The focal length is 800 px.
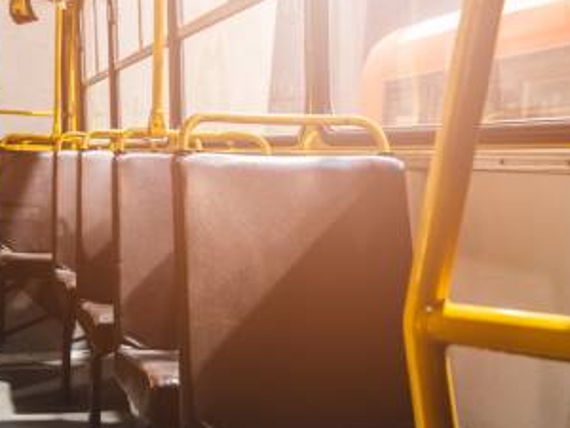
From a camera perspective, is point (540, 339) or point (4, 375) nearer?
point (540, 339)

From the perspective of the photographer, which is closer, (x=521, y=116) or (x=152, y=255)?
(x=521, y=116)

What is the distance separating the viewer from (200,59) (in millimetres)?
4670

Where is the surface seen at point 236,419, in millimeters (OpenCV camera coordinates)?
(-99, 416, 1618)

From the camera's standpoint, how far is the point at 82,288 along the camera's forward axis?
3.05m

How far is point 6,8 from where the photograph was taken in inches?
363

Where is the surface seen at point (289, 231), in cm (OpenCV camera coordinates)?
(1, 4, 173)

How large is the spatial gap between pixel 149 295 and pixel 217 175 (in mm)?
787

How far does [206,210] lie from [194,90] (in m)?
3.12

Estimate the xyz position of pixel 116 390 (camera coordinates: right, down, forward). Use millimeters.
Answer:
(-800, 840, 3739)

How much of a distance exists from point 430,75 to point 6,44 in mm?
7829

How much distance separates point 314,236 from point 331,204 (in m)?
0.08

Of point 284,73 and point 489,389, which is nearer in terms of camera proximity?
point 489,389

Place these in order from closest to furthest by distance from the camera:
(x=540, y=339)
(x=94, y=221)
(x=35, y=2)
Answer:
(x=540, y=339) < (x=94, y=221) < (x=35, y=2)

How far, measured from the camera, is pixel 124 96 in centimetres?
653

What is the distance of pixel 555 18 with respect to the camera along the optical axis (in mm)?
2087

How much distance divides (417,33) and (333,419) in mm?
1479

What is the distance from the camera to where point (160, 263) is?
95.0 inches

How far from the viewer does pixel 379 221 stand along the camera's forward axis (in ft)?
5.87

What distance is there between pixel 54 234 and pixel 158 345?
149 centimetres

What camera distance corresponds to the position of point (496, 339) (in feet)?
2.11

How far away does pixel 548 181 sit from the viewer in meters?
1.67

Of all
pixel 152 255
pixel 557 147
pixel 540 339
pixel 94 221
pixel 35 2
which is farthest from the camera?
pixel 35 2
